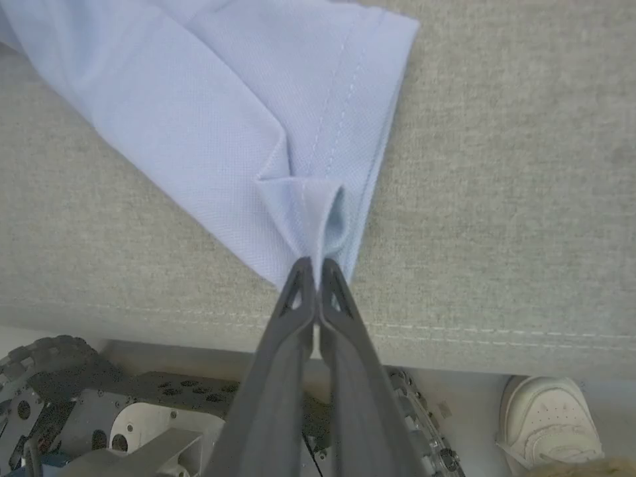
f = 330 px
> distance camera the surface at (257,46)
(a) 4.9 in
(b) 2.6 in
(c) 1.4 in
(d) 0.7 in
(a)
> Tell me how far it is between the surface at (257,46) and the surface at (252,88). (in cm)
1.6 cm
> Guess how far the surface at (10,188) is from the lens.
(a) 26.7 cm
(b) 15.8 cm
(b)
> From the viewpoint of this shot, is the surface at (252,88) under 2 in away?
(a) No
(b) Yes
(a)
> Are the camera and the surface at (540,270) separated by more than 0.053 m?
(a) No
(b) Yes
(b)
